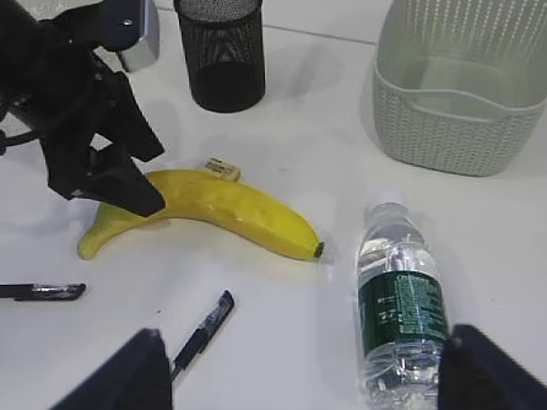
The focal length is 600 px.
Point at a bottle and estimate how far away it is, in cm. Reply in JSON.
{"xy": [399, 295], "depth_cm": 40.4}
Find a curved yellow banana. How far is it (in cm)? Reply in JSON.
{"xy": [202, 197], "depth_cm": 49.5}
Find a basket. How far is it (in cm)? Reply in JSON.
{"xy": [465, 71], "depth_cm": 66.1}
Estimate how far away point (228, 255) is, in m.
0.496
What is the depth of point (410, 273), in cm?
41.5
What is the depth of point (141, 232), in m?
0.511
